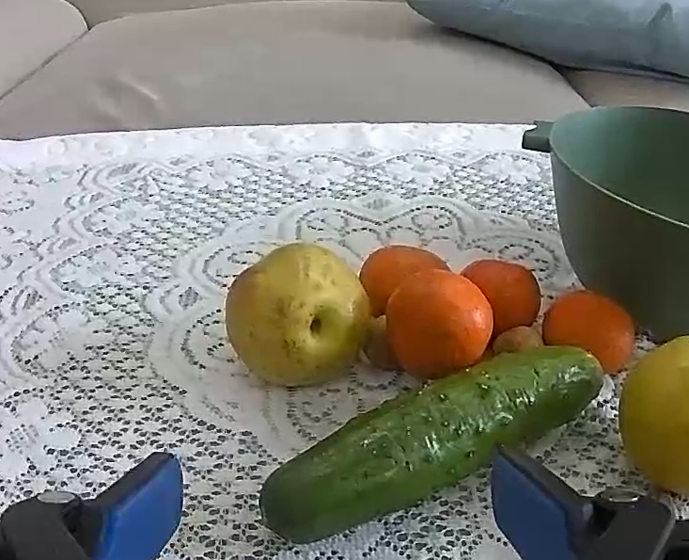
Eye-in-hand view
depth of the yellow-green pear seen at x=297, y=314
1: 28.6 cm
2: 17.0 cm
3: 48.2 cm
1

Estimate depth: the green cucumber seen at x=431, y=441.
1: 11.3 cm
2: 24.6 cm
2

Is the camera closer to the point at x=672, y=410 than to the point at x=296, y=333?
1: No
2: Yes
2

How much distance separates the camera from the point at x=192, y=173?
1: 53.4 cm
2: 27.2 cm
1

